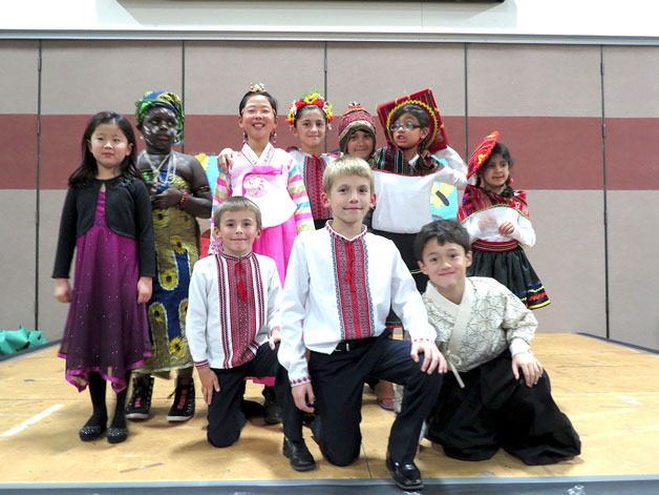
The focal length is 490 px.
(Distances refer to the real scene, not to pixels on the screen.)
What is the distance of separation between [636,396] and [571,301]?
239 cm

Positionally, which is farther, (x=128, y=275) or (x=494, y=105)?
(x=494, y=105)

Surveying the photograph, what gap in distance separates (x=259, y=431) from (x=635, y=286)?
14.1 ft

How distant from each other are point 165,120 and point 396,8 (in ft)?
10.9

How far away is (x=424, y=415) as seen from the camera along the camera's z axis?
1.63 m

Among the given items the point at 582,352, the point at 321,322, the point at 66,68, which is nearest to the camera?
the point at 321,322

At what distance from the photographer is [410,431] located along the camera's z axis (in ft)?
5.30

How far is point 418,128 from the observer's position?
2.44m

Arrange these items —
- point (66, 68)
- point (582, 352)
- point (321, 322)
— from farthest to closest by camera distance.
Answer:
point (66, 68) > point (582, 352) > point (321, 322)

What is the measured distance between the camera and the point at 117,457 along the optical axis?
1799 mm

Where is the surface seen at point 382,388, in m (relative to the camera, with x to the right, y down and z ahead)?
(0.27, 0.73, 2.54)

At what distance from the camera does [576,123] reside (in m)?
4.84

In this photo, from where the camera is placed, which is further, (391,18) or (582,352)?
(391,18)

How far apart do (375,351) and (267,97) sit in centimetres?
138

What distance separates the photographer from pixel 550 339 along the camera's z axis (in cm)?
439

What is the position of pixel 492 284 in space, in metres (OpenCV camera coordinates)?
(0.63, 0.14, 1.90)

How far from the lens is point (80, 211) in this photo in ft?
6.66

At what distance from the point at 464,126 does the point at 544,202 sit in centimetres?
107

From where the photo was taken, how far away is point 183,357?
2234 millimetres

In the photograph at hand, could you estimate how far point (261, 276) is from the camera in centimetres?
206

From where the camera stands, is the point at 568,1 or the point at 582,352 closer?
the point at 582,352

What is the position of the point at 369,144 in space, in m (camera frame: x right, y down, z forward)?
(0.22, -0.57, 2.74)

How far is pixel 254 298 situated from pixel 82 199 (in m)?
0.82
